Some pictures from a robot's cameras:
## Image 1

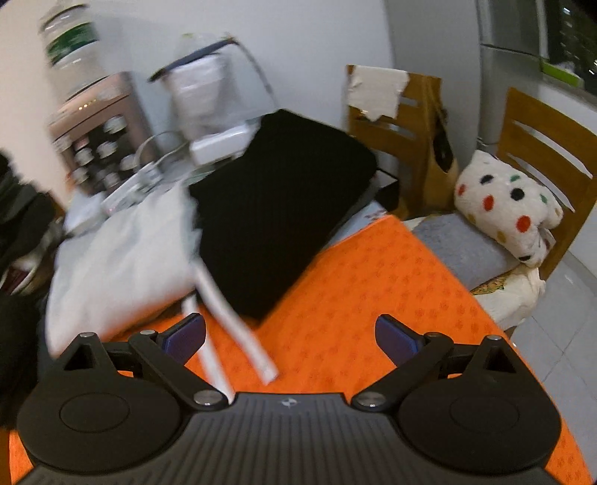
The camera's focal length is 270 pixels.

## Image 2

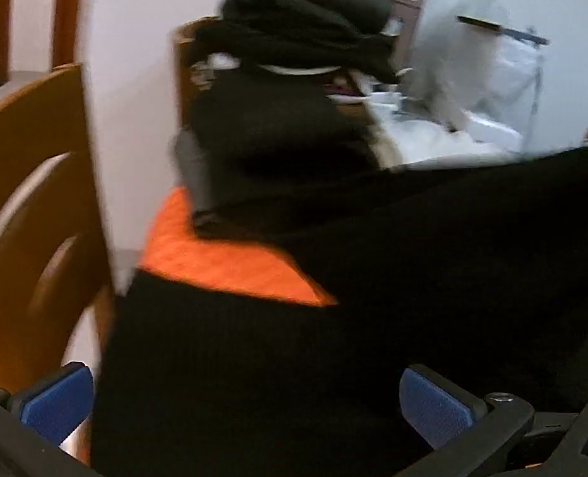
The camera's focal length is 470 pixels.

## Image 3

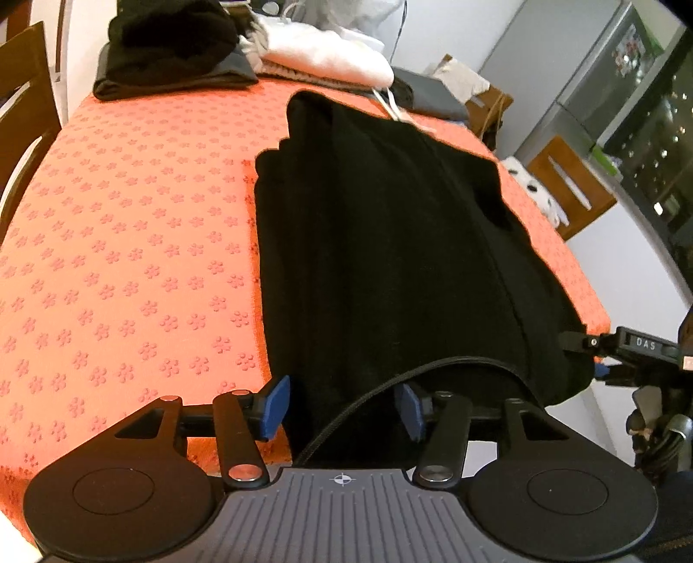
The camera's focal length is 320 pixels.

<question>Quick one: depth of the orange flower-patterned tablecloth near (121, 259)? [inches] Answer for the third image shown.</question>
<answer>Roughly 7 inches.</answer>
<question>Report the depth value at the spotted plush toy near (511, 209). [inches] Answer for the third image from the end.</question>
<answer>20 inches, roughly.</answer>
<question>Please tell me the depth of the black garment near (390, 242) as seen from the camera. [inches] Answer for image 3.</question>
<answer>The camera is 7 inches from the black garment near (390, 242).</answer>
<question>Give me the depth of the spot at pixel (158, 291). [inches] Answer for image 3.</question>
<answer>Close to 7 inches.</answer>
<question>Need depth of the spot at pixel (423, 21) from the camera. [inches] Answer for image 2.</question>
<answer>Roughly 46 inches from the viewpoint.</answer>
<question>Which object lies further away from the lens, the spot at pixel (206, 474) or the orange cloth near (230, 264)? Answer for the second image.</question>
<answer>Looks like the orange cloth near (230, 264).</answer>
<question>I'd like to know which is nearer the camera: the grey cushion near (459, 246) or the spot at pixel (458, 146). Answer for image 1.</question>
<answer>Going with the grey cushion near (459, 246).</answer>
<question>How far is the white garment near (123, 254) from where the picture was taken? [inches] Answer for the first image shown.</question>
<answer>The white garment near (123, 254) sits about 14 inches away.</answer>
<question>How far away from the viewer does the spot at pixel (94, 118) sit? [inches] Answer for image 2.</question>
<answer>Looks like 50 inches.</answer>
